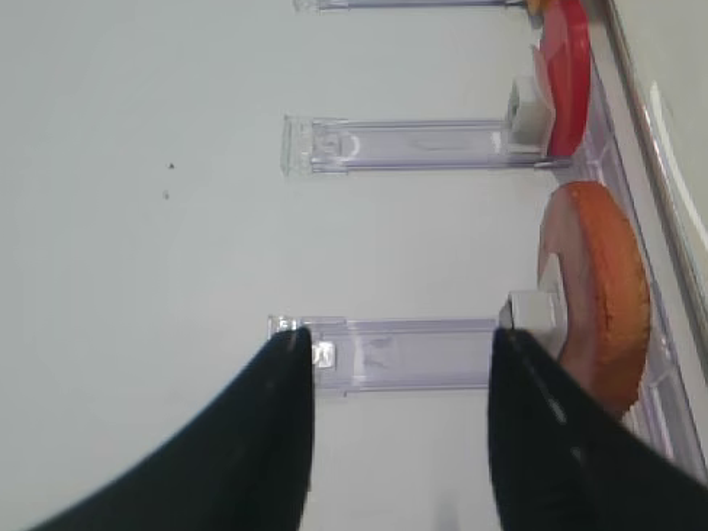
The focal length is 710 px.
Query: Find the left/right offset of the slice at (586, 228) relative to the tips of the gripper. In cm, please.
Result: Close to 7.0 cm right.
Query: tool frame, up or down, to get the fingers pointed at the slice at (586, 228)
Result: Go down.
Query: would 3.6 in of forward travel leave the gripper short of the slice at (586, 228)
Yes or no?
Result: Yes
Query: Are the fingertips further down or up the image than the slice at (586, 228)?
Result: The fingertips are further down in the image.
